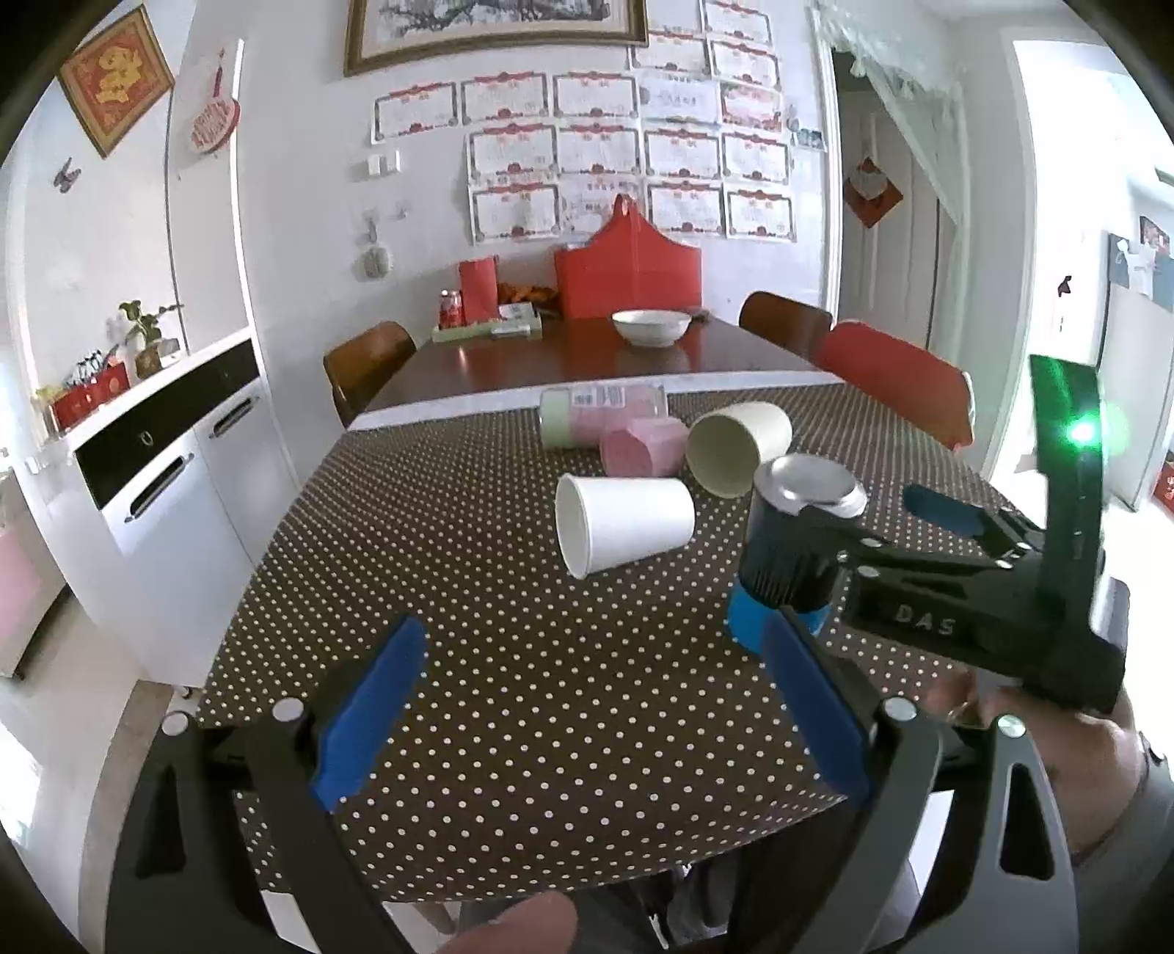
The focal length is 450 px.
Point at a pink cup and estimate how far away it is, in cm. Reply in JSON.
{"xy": [650, 445], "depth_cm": 39.1}
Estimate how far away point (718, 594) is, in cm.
30.4
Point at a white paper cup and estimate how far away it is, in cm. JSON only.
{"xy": [609, 521], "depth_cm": 29.4}
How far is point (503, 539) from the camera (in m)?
0.369
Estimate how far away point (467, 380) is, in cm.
76.2
